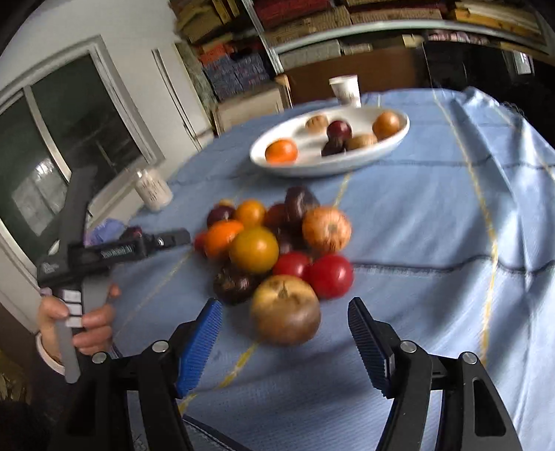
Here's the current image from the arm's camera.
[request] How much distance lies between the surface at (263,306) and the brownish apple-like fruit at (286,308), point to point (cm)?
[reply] roughly 1.4 centimetres
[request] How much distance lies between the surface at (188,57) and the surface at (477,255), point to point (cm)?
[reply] roughly 202.4 centimetres
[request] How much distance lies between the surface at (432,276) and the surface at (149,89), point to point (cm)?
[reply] roughly 176.1 centimetres
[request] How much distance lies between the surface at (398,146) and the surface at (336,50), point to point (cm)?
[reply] roughly 123.3 centimetres
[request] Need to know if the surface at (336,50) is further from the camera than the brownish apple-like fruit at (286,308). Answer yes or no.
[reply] yes
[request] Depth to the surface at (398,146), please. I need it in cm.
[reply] roughly 28.7 centimetres
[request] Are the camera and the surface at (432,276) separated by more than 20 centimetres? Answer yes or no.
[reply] no
